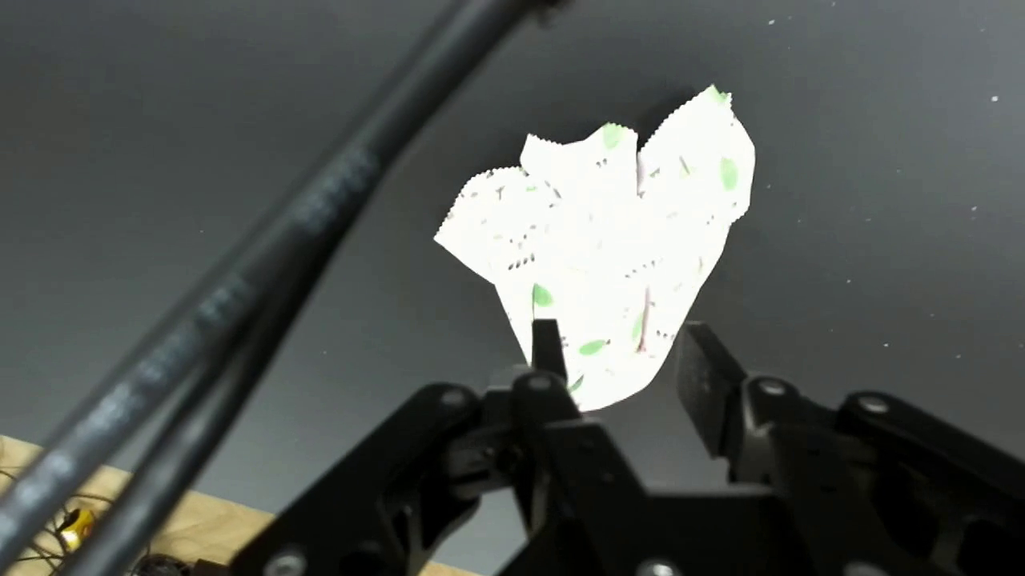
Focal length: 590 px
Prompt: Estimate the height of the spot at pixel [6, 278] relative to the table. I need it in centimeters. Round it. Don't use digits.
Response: Zero centimetres.

